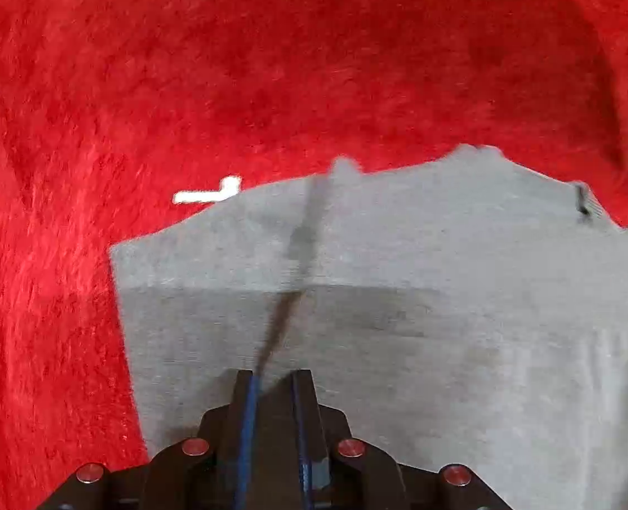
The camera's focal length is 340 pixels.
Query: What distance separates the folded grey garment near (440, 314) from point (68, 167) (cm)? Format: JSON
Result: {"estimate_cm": 20.8}
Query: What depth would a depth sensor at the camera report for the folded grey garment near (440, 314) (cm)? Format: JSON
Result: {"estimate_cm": 13.7}
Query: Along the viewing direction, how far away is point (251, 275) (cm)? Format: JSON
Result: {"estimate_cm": 13.8}
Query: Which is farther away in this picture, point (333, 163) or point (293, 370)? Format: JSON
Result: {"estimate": "point (333, 163)"}
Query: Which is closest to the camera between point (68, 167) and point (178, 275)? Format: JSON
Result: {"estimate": "point (178, 275)"}
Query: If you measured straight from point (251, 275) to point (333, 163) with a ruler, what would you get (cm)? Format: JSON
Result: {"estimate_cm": 7.7}
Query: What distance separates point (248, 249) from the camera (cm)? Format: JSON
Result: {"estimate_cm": 14.5}
